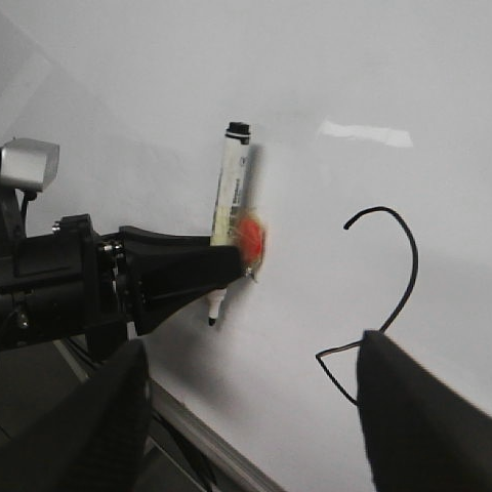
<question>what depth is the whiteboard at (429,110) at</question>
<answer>0.239 m.</answer>
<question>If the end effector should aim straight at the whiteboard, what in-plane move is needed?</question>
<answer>0.085 m right / 0.043 m up.</answer>
